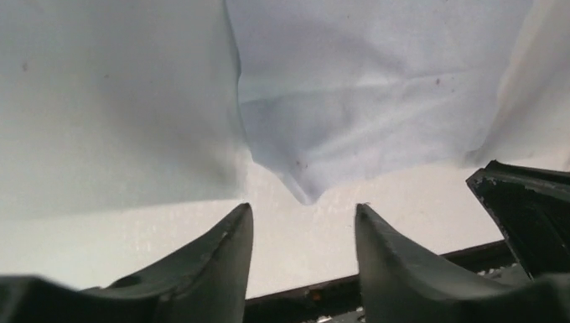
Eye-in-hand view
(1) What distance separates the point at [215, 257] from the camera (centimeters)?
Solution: About 9.1 cm.
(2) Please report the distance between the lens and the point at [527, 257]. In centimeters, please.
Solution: About 17.8 cm.
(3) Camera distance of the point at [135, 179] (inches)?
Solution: About 5.4 in.
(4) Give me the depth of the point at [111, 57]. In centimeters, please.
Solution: About 11.0 cm.
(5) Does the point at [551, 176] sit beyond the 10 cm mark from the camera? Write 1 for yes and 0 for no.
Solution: 1
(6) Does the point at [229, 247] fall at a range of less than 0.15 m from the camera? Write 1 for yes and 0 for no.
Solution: 1
